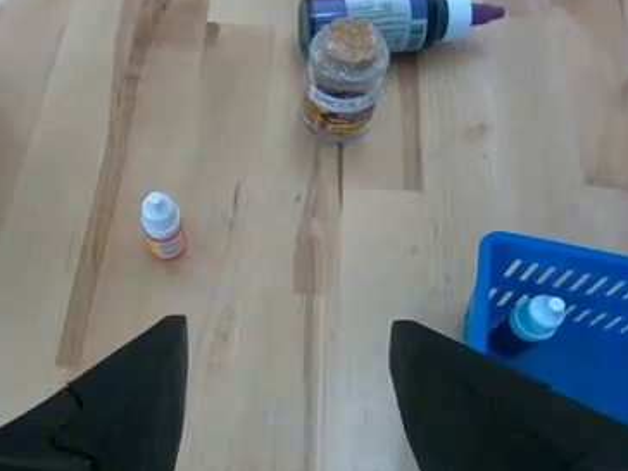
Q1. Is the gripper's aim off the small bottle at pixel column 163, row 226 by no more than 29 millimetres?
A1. No.

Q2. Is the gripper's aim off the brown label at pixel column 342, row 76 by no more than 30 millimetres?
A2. No.

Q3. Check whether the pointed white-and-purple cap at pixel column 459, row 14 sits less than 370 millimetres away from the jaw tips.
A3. Yes.

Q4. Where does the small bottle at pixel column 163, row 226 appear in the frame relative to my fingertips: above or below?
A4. Above.

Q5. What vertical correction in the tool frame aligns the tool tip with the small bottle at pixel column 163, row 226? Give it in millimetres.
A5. 24 down

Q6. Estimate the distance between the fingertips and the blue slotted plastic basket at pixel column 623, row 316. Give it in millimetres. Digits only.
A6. 209

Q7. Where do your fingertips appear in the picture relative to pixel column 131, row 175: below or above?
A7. Below.

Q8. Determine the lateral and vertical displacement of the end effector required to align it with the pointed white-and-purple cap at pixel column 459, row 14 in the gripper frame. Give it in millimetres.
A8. 115 to the right / 70 up

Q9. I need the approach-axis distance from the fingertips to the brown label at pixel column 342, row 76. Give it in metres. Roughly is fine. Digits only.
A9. 0.18

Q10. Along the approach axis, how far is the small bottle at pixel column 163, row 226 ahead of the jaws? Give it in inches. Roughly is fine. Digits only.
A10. 6

